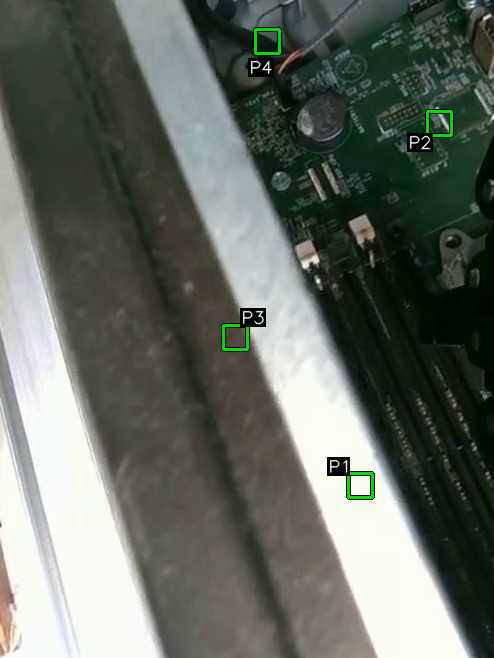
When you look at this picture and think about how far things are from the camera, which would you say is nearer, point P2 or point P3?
point P3
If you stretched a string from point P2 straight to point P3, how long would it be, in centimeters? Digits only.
19.0
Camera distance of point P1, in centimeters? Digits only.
3.3
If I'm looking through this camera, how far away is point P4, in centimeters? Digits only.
23.2
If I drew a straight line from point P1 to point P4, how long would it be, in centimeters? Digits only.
24.4
